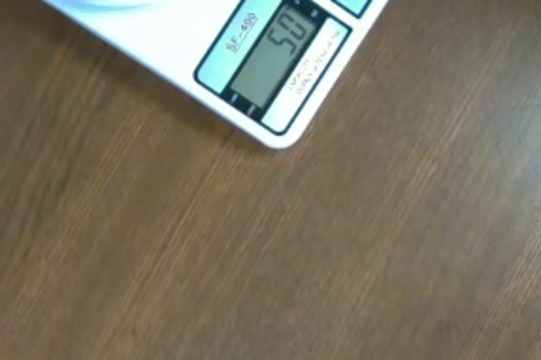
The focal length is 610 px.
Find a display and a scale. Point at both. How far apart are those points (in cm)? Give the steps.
Display: at (281, 46), depth ≈ 31.2 cm
Scale: at (240, 8), depth ≈ 31.0 cm
Gap in the image plane ≈ 2.8 cm
Depth gap = 31.2 - 31.0 = 0.2 cm
Total distance = sqrt(gap in the image plane^2 + depth gap^2) = sqrt(2.8^2 + 0.2^2) = 2.8 cm
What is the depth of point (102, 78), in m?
0.329
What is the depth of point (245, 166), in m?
0.327
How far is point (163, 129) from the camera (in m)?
0.328
